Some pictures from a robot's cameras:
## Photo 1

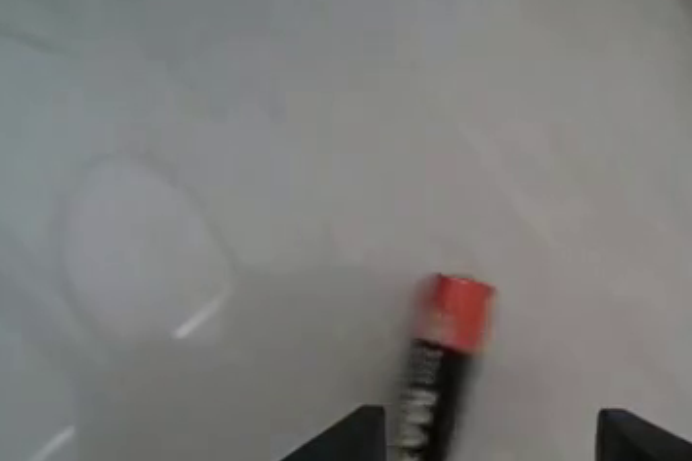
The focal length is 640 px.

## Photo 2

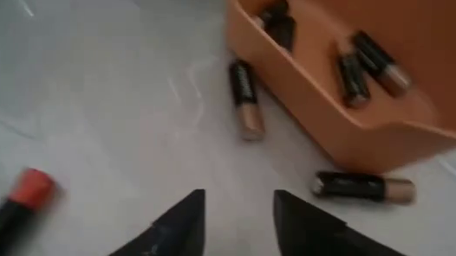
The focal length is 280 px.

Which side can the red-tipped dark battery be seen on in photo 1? right
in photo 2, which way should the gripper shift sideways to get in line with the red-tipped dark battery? left
